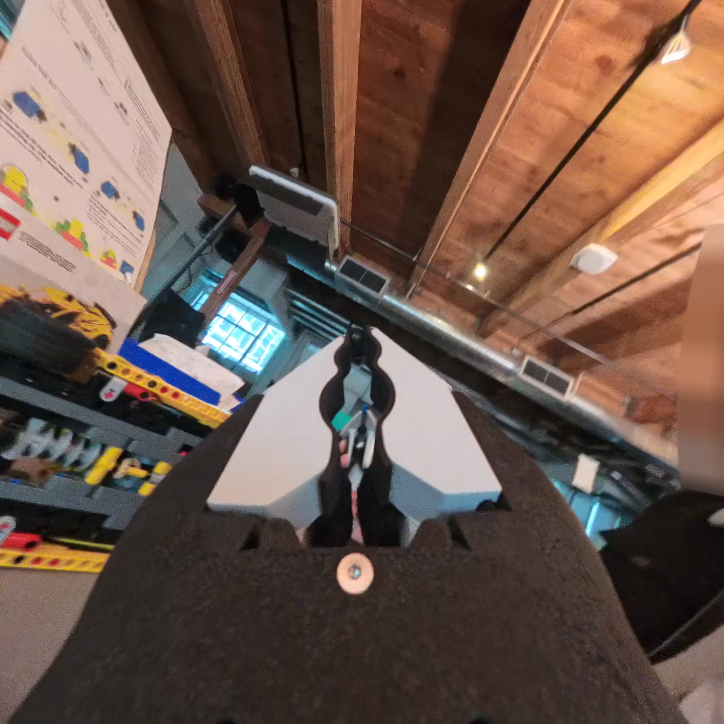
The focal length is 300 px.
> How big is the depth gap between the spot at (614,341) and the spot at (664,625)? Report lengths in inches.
135.1 inches.
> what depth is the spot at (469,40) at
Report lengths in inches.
80.2 inches.
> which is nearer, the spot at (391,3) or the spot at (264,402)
The spot at (264,402).
